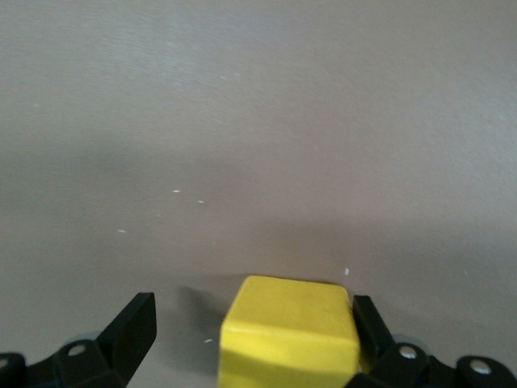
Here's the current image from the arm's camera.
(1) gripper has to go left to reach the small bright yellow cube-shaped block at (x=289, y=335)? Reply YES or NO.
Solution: NO
